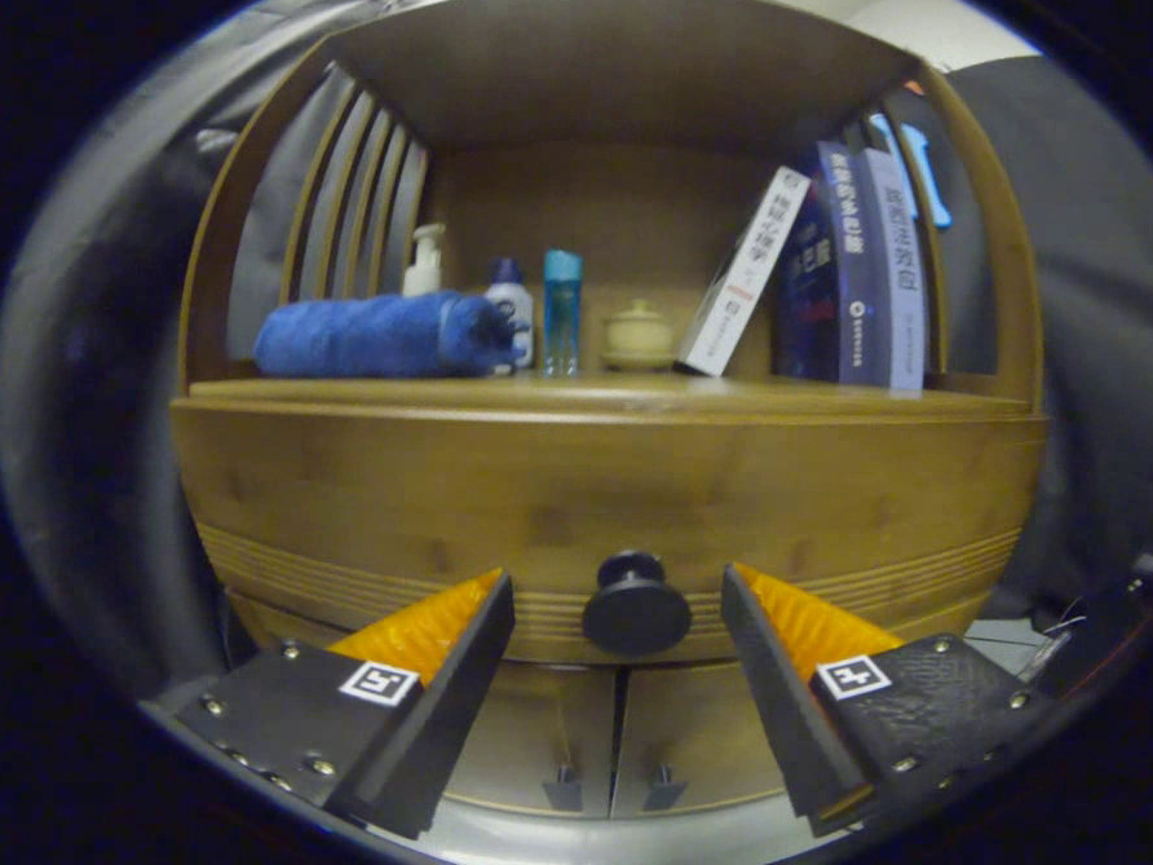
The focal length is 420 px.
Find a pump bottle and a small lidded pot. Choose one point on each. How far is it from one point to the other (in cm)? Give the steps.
Pump bottle: pixel (423, 261), depth ≈ 39.1 cm
Small lidded pot: pixel (637, 335), depth ≈ 39.8 cm
Offset in the image plane ≈ 25.0 cm
Depth offset = 39.8 − 39.1 = 0.7 cm
Straight-line distance = √(offset in the image plane² + depth offset²) = √(25.0² + 0.7²) = 25.0 cm
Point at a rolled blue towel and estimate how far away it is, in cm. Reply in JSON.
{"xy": [379, 335], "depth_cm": 20.6}
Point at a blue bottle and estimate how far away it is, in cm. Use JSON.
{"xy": [562, 313], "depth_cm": 41.4}
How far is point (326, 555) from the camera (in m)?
0.149
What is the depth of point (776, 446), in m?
0.153
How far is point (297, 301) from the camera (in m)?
0.250
